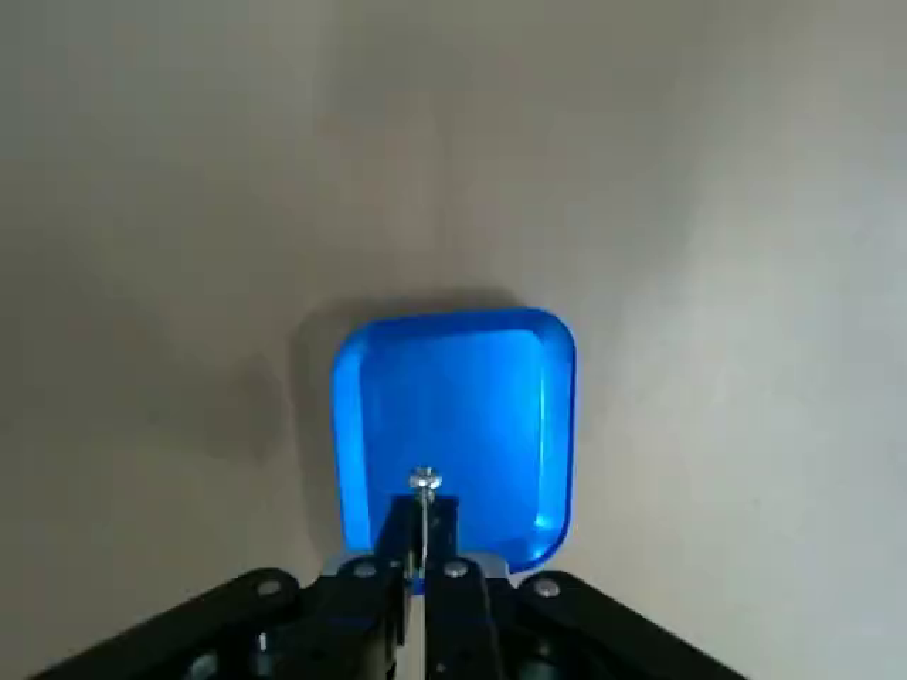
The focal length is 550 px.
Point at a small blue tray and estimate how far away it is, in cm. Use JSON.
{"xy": [464, 395], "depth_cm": 19.5}
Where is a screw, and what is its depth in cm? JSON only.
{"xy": [546, 588], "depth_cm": 10.3}
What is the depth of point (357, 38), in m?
0.169
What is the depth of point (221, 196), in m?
0.170
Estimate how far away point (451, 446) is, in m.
0.198
